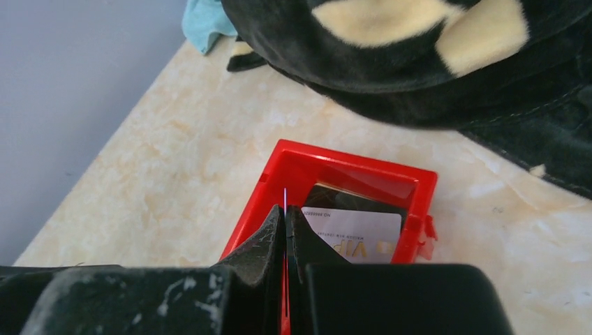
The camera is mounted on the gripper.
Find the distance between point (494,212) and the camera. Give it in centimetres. 22.0 cm
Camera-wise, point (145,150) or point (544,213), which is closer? point (544,213)
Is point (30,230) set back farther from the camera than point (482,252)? yes
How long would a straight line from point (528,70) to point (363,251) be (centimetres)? 16.9 cm
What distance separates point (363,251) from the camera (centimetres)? 22.7 cm
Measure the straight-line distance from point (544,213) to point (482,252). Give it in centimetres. 4.9 cm
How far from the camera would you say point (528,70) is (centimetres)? 20.2 cm
